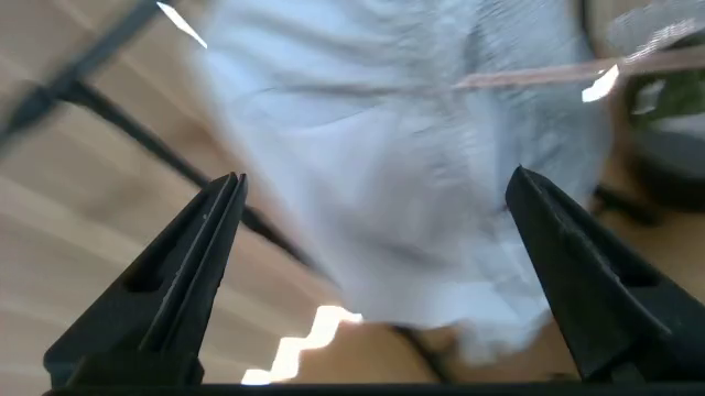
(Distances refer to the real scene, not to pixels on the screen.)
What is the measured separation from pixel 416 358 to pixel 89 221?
3.145 feet

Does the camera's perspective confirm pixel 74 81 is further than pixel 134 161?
No

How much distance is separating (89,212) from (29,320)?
309 mm

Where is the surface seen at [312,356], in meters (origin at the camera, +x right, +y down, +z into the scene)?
(-0.115, 0.572, 1.300)

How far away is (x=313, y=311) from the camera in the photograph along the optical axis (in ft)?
4.129

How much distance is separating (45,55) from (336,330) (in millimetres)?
1115

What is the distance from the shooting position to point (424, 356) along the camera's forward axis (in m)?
1.109

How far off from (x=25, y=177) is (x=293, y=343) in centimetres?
99.4

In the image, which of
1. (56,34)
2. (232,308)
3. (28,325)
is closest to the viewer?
(56,34)

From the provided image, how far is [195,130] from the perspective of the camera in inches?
28.81

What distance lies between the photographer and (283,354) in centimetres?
133.4

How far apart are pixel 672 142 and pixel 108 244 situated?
1298 millimetres

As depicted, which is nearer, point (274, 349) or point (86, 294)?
point (86, 294)

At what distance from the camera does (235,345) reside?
1.152 metres

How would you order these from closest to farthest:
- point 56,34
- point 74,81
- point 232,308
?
point 74,81 < point 56,34 < point 232,308

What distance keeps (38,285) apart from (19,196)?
0.223 meters

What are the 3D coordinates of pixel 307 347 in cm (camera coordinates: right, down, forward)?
(-13.4, 54.7, 132.7)

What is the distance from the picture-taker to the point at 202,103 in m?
0.706

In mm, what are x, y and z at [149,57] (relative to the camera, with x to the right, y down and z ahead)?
(-335, -245, 618)

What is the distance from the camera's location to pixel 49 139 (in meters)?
0.611

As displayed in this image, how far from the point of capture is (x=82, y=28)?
1.851 feet

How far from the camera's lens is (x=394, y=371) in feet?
3.740
